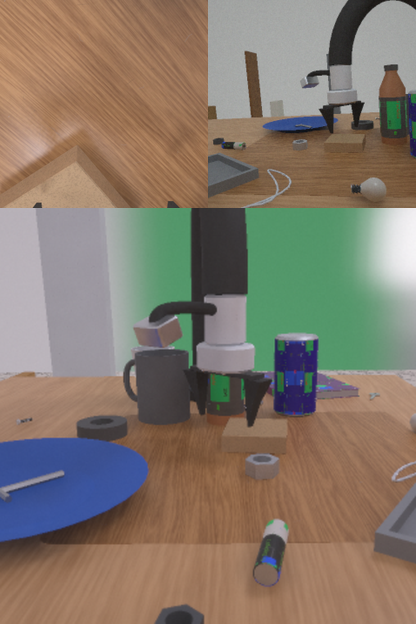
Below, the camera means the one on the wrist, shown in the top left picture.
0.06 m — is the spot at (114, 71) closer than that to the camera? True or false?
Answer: false
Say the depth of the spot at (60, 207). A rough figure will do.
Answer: 0.15 m
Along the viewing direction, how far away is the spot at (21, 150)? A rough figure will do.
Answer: 0.16 m
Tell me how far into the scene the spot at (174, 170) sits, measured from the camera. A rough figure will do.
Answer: 0.17 m
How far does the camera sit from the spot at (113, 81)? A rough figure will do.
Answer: 0.15 m
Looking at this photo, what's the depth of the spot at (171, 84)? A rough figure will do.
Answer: 0.15 m
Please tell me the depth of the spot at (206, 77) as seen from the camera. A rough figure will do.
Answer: 0.15 m
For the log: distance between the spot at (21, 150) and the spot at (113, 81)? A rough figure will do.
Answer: 0.08 m
